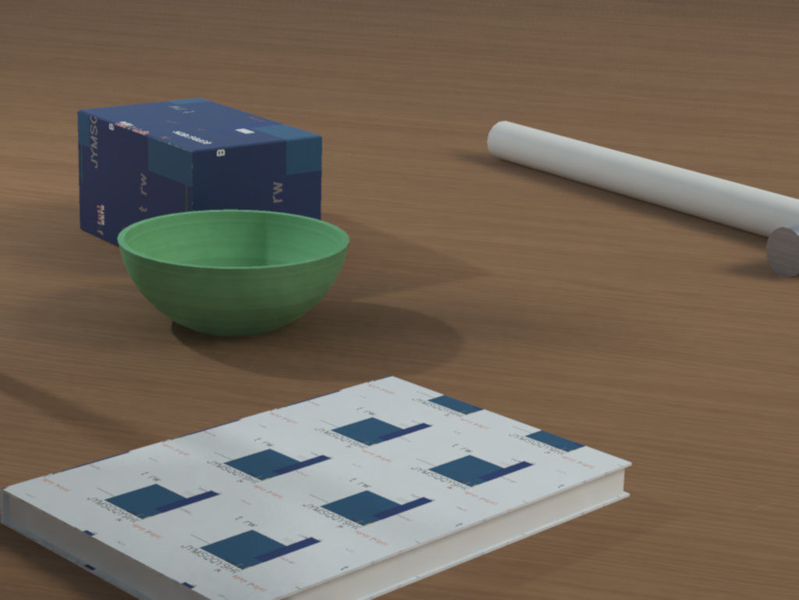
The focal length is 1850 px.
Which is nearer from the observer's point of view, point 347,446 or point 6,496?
point 6,496

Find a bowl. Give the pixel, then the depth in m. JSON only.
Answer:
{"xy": [233, 288], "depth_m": 0.811}

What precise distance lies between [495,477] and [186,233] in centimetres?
29.4

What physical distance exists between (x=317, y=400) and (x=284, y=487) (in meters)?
0.090

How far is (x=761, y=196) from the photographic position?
3.413ft

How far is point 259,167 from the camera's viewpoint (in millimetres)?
936

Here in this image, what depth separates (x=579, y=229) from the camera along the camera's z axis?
41.52 inches

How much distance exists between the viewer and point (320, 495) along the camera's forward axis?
2.083 ft

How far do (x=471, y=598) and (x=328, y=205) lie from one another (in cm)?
52.7

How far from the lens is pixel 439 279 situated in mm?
947

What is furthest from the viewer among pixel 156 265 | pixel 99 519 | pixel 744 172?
pixel 744 172

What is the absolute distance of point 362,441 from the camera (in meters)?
0.685

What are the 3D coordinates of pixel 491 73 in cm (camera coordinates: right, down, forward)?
(7.8, -19.1, 155.9)

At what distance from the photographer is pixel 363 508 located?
626 millimetres

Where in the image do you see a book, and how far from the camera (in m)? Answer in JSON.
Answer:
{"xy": [314, 498], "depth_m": 0.632}

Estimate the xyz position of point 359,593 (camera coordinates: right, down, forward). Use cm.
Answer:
(-1.3, 9.3, 58.6)

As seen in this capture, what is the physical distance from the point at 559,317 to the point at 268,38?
2.879ft

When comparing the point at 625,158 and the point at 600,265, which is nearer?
the point at 600,265

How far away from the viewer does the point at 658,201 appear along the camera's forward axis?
110.2 cm
